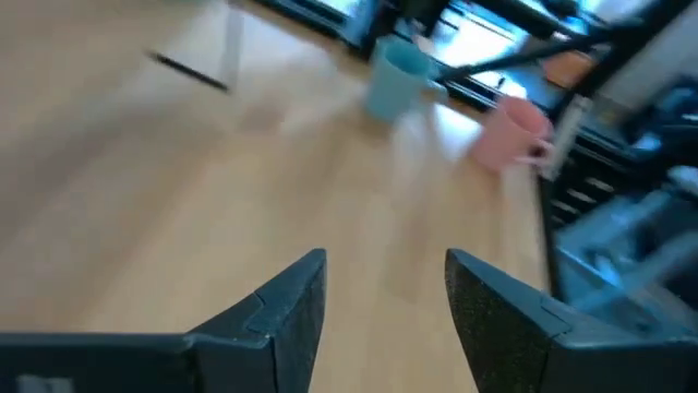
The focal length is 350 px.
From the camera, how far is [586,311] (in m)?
1.55

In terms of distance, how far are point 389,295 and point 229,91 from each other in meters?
0.35

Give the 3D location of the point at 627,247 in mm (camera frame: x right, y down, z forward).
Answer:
(1018, 173, 1290)

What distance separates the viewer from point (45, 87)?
39.7 centimetres

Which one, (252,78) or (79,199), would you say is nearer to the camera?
(79,199)

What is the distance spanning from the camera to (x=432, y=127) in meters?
0.61

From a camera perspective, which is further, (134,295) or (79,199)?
(79,199)

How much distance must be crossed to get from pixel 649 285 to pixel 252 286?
1377 mm

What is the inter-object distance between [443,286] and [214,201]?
0.29 m

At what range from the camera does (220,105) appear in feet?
1.55

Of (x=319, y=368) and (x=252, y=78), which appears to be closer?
(x=319, y=368)

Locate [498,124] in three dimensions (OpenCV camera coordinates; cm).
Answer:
(22.5, -11.5, 53.8)

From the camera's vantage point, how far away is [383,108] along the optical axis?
0.55 meters

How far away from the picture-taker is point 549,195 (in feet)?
2.00

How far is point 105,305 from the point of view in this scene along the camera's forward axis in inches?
11.82

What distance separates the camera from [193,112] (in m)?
0.45

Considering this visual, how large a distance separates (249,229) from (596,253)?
6.162 ft
